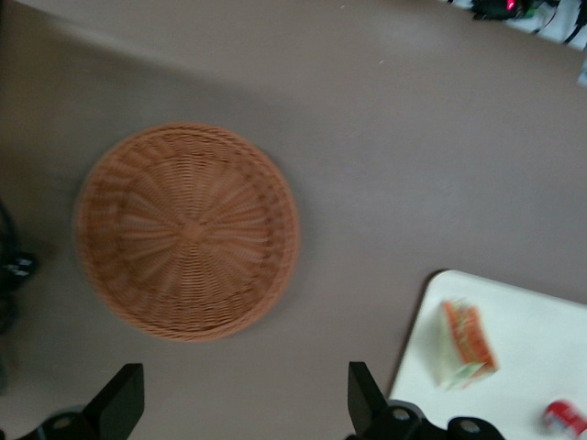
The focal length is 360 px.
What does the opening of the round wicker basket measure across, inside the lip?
approximately 27.3 centimeters
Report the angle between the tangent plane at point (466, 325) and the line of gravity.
approximately 30 degrees
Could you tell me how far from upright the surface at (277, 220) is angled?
approximately 41 degrees
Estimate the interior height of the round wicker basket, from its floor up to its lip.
approximately 4.1 centimeters
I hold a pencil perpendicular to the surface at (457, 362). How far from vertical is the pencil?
approximately 90 degrees
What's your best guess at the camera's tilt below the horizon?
approximately 83 degrees
